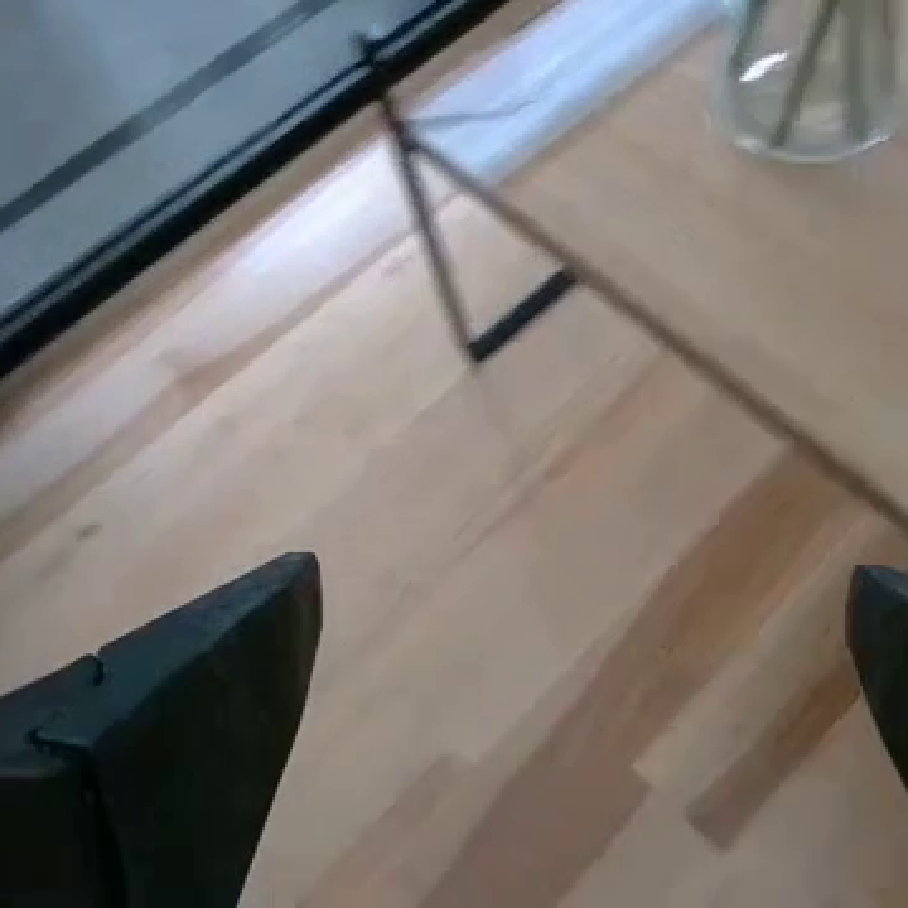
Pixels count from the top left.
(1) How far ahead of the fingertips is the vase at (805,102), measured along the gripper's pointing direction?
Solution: The vase at (805,102) is 16.6 cm ahead.
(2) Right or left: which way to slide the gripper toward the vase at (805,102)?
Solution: Right for the vase at (805,102).
